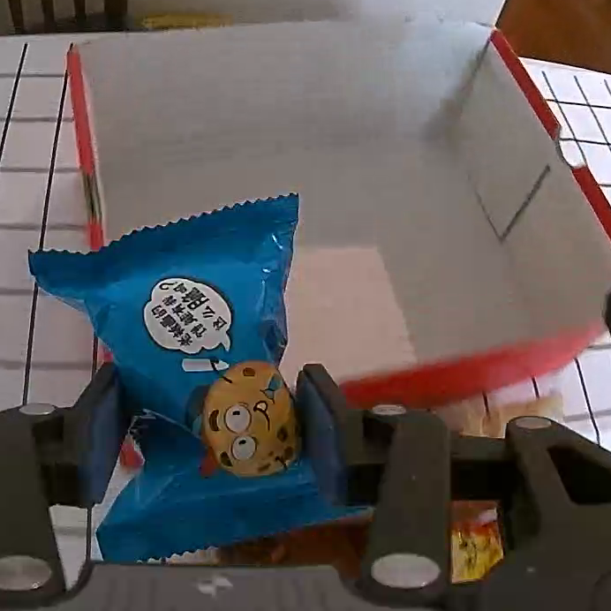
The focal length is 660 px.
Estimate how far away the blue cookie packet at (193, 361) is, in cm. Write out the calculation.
True span ≈ 7.1 cm
Edge pixels: (162, 226), (236, 540)
Span in pixels = √((236 − 162)² + (540 − 226)²) = 323 px
Distance from the camera = focal length × true span ÷ span in pixels = 660 × 7.1 ÷ 323 = 14.5 cm
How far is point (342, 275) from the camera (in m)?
0.405
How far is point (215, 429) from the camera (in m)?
0.124
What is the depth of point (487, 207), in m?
0.438
